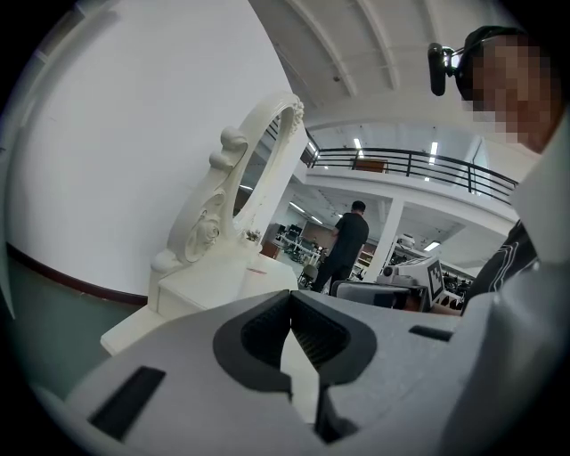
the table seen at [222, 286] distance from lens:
0.3 meters
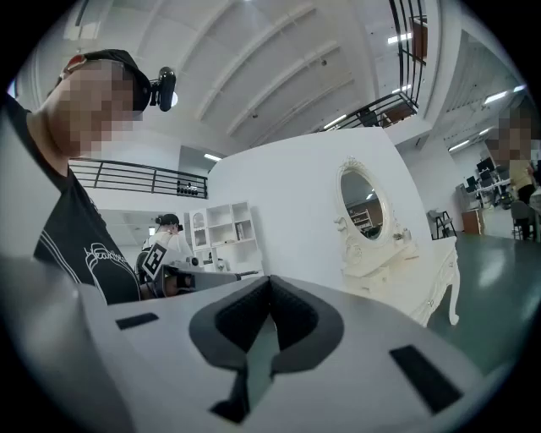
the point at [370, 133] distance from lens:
1.1 meters
